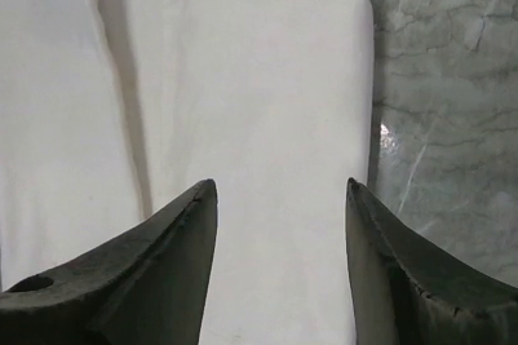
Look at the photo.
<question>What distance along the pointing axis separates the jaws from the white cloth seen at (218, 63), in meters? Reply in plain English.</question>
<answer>Projected onto the approach axis, the distance from the fingertips to the white cloth comes to 0.089 metres.</answer>
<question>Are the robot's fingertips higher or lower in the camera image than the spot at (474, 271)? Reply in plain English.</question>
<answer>The robot's fingertips are higher in the camera image.</answer>
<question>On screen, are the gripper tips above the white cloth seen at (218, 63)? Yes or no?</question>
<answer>No.</answer>
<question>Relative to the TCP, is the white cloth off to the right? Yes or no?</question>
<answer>no</answer>
